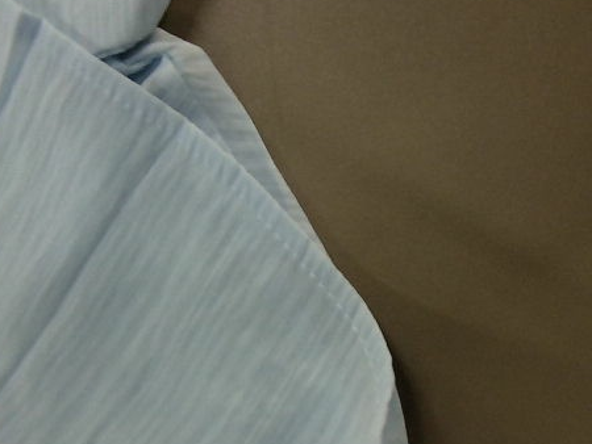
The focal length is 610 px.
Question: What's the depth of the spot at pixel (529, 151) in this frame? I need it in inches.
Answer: approx. 6 inches

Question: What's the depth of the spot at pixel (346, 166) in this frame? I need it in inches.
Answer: approx. 7 inches

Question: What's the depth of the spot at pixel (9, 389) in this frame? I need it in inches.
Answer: approx. 7 inches

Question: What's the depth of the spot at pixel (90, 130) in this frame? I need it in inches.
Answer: approx. 7 inches

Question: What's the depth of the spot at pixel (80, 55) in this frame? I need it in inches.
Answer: approx. 7 inches

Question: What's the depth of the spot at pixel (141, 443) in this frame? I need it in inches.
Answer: approx. 7 inches

